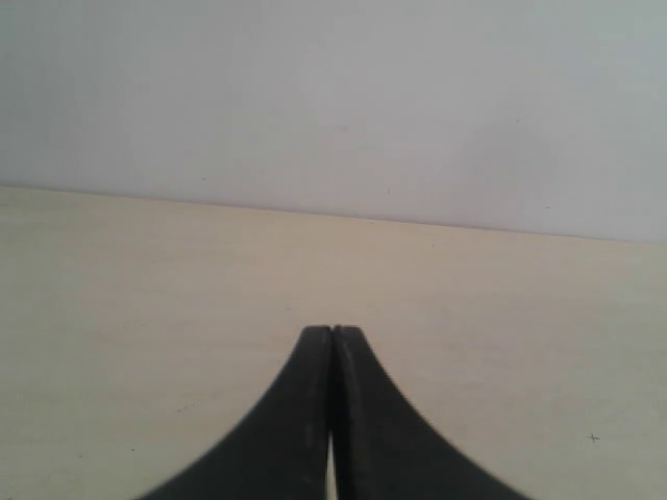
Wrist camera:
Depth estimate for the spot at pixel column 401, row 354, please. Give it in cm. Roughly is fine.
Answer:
46 cm
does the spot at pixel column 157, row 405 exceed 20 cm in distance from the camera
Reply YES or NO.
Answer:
YES
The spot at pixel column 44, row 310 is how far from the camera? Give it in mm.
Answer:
437 mm
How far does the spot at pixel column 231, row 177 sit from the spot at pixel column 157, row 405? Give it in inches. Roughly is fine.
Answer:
14 in
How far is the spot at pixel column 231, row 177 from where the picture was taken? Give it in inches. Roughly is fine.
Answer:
27 in
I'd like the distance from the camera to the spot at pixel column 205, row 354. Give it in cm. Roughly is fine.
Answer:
42 cm
